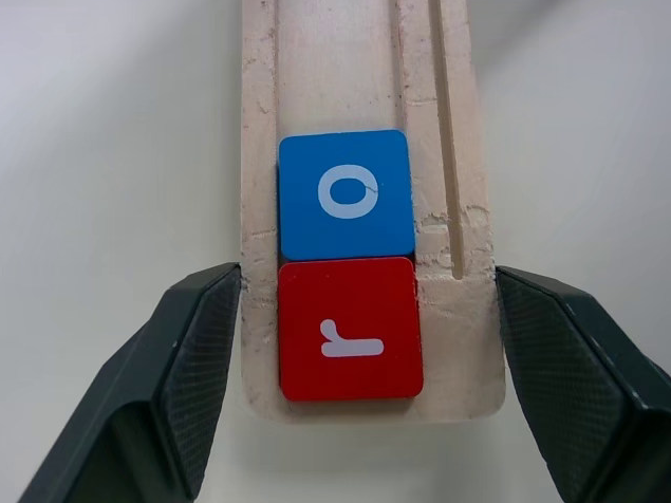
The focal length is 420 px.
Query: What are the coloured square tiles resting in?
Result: A pale wooden holder
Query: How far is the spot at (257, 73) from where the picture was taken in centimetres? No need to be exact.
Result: About 12cm
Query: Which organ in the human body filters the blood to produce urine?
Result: The kidney
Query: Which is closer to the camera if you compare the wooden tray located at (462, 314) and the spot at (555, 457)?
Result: The spot at (555, 457)
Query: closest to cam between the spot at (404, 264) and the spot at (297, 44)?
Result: The spot at (404, 264)
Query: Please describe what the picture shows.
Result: Two dark gripper fingers are positioned on either side of a pale wooden holder containing a blue tile and a red tile with white markings, on a light surface.
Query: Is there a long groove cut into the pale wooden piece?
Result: Yes, a long groove is cut into the pale wooden piece.
